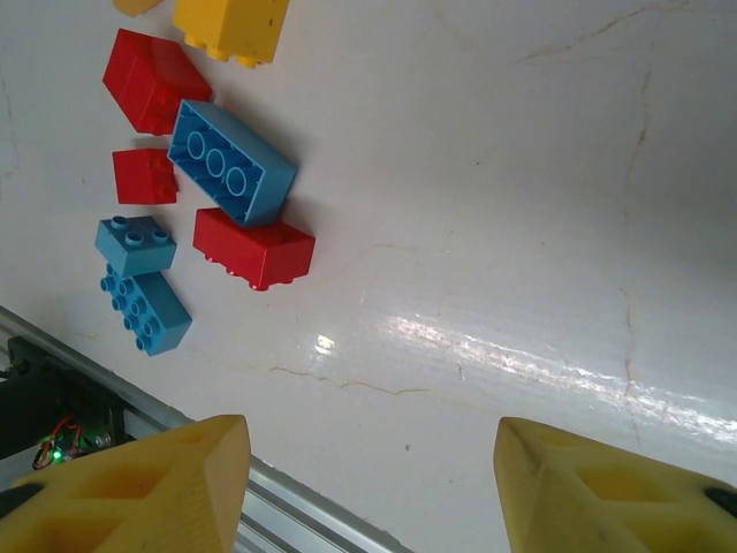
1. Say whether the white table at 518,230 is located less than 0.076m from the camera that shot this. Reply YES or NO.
NO
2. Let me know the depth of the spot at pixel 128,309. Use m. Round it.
The range from the camera to the spot at pixel 128,309 is 0.29m.
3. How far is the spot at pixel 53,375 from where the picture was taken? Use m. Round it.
The spot at pixel 53,375 lies at roughly 0.40m from the camera.
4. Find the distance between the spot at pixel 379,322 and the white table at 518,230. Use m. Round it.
In the real scene, the spot at pixel 379,322 and the white table at 518,230 are separated by 0.07m, point to point.
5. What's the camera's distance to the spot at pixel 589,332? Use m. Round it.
From where the picture was taken, the spot at pixel 589,332 is about 0.15m away.
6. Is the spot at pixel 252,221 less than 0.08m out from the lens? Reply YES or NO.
NO
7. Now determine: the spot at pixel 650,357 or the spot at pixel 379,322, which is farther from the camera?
Seen from the camera, of the spot at pixel 650,357 and the spot at pixel 379,322 the further one is the spot at pixel 379,322.
